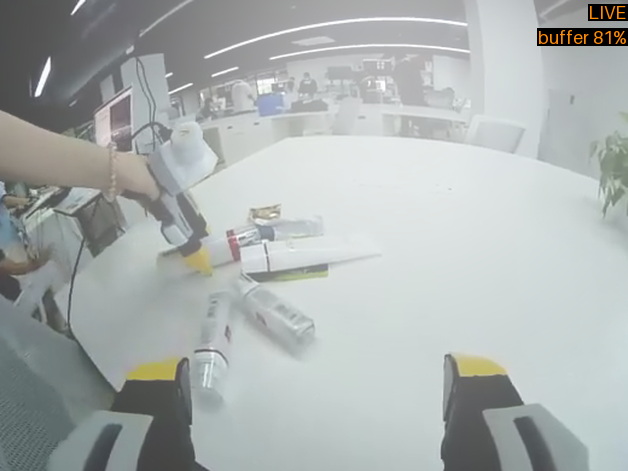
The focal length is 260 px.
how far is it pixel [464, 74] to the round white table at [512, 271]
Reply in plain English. Roughly 655.0 cm in a straight line.
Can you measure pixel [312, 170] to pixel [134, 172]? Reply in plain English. Best guess: 52.1 cm.
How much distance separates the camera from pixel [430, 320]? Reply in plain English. Close to 24.2 cm.
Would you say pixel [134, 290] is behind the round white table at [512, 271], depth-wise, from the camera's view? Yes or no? yes
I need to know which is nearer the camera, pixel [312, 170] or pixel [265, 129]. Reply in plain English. Pixel [312, 170] is nearer.
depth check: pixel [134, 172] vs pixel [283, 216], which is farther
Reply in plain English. Pixel [283, 216], by depth.
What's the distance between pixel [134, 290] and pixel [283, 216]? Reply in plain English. Somewhere around 30.2 cm.
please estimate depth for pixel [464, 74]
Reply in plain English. Its depth is about 438.7 cm.
